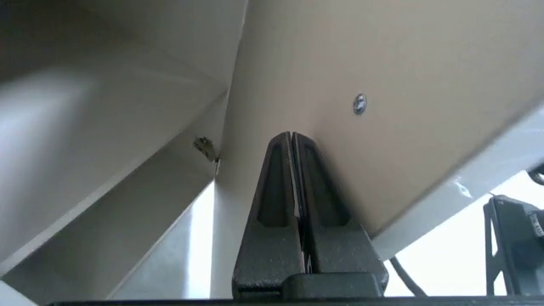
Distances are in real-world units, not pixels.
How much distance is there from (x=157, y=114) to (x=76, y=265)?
278 millimetres

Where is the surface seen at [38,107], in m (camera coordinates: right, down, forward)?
(-0.257, -0.053, 0.307)

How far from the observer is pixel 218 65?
0.46 m

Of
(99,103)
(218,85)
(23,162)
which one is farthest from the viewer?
(218,85)

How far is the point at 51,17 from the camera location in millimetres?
429

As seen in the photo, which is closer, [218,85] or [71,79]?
[71,79]

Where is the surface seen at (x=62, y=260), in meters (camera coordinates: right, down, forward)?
(-0.319, 0.162, 0.424)

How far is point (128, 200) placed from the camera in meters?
0.52

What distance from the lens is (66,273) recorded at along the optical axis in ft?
1.36

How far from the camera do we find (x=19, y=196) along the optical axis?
0.24m

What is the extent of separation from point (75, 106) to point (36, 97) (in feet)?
0.13

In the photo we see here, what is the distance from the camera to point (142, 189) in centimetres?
53.8

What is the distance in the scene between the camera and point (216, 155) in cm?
58.7

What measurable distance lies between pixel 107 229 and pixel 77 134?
24.0cm

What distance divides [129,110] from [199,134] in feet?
0.76

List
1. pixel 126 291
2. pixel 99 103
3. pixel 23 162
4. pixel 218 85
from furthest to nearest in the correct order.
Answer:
pixel 126 291 > pixel 218 85 > pixel 99 103 > pixel 23 162

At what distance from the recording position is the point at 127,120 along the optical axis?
336 millimetres

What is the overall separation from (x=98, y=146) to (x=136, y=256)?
0.24 meters

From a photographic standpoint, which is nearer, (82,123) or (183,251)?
(82,123)

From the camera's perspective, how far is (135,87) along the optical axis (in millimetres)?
381

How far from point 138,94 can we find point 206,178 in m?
0.27

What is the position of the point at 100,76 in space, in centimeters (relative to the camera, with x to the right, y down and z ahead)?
(-22.7, -10.7, 37.2)

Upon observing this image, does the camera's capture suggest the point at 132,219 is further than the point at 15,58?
Yes
